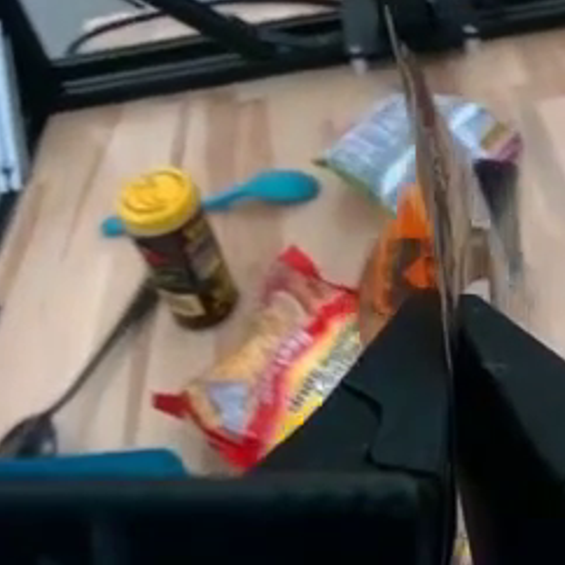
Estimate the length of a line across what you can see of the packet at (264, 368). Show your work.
Physical size: about 11.8 cm
Endpoints: (206, 434), (340, 285)
Size in the image = sqrt((340 - 206)^2 + (434 - 285)^2) = 200 px
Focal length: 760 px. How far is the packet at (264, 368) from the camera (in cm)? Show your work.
Depth = focal length * physical size / size in the image = 760 * 11.8 / 200 = 44.8 cm
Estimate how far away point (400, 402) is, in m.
0.07
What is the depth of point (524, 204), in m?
0.57
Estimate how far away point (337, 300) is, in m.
0.47
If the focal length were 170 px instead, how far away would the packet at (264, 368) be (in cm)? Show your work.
Depth = focal length * physical size / size in the image = 170 * 11.8 / 200 = 10.0 cm
